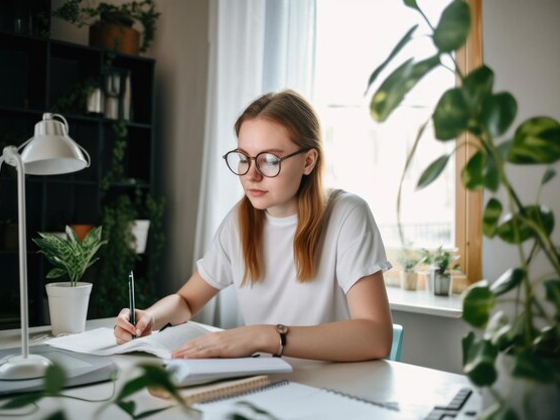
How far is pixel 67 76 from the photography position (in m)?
3.40

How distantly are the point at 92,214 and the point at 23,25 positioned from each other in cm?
109

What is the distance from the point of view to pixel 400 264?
292 cm

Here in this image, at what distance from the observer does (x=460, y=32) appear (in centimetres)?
52

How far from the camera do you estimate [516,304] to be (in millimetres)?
613

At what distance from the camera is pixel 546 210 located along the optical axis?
680mm

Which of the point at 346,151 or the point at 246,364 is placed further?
the point at 346,151

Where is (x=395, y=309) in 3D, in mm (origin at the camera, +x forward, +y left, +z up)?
(2644, -537, -465)

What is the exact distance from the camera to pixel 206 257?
6.35ft

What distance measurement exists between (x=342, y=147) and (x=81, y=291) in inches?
74.1

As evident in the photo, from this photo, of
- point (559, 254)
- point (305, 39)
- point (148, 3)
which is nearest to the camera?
point (559, 254)

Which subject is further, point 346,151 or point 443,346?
point 346,151

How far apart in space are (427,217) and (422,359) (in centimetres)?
72

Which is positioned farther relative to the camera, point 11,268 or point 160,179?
point 160,179

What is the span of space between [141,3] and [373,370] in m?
2.83

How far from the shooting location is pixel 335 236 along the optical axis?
5.55ft

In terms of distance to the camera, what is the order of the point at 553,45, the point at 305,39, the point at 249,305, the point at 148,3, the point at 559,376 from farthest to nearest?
the point at 148,3
the point at 305,39
the point at 553,45
the point at 249,305
the point at 559,376

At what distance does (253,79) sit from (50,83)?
1261 mm

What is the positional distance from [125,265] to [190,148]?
826 mm

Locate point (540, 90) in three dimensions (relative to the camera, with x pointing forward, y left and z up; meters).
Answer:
(2.31, -1.06, 0.49)

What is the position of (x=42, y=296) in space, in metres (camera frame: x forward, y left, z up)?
(3.00, 1.26, -0.46)

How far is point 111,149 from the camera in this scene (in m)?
3.59

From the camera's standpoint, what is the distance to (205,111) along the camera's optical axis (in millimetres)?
3375
